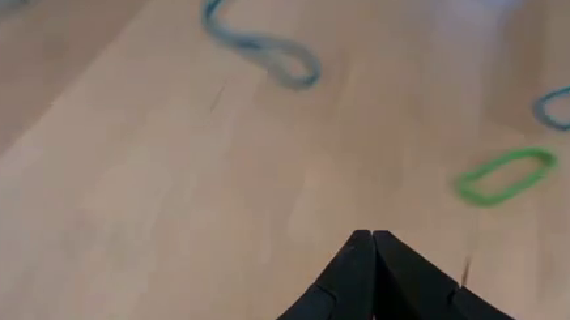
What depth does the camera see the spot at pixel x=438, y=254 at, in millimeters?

219 mm

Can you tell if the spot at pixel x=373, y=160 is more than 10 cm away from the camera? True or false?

true

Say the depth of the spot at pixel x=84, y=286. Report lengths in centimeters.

18.6 cm

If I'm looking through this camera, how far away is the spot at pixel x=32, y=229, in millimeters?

196 mm

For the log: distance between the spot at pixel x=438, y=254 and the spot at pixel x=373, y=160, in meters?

0.065 m

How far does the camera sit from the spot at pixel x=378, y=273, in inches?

3.3 in

